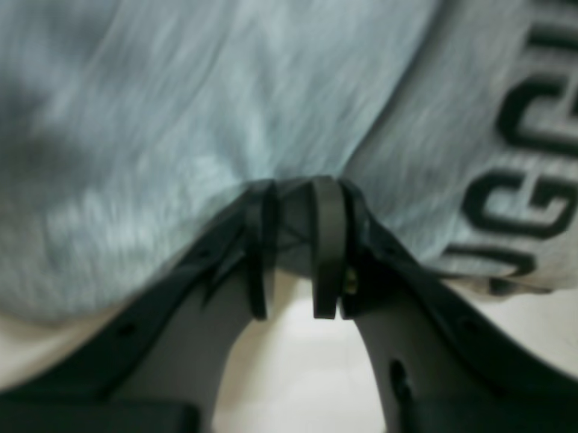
> From where this photo was taken, how far away is the spot at (390, 73)?
A) 6.4 centimeters
B) 3.4 centimeters
C) 12.2 centimeters
C) 12.2 centimeters
> At what distance from the camera does the spot at (406, 133) appear?
A) 2.8 centimeters
B) 1.3 centimeters
C) 5.9 centimeters
D) 12.4 centimeters
D) 12.4 centimeters
> So how far away from us is the spot at (214, 192) in this picture?
A) 6.8 centimeters
B) 11.4 centimeters
C) 32.6 centimeters
D) 19.3 centimeters
B) 11.4 centimeters
> the depth at the spot at (343, 338)?
A) 12.9 centimeters
B) 39.7 centimeters
C) 69.6 centimeters
D) 22.7 centimeters
A) 12.9 centimeters
> What's the z-distance of the spot at (471, 185) from the camera?
A) 22.8 centimeters
B) 6.7 centimeters
C) 3.6 centimeters
D) 12.3 centimeters
D) 12.3 centimeters
> Give me the range from the camera to the spot at (217, 178).
A) 22.4 centimeters
B) 11.4 centimeters
C) 5.8 centimeters
B) 11.4 centimeters
> Quick one: depth of the spot at (344, 150)?
A) 5.9 centimeters
B) 12.3 centimeters
B) 12.3 centimeters
> Give me the direct distance from the spot at (344, 150) to the spot at (471, 185).
A) 5.1 centimeters
B) 3.0 centimeters
A) 5.1 centimeters
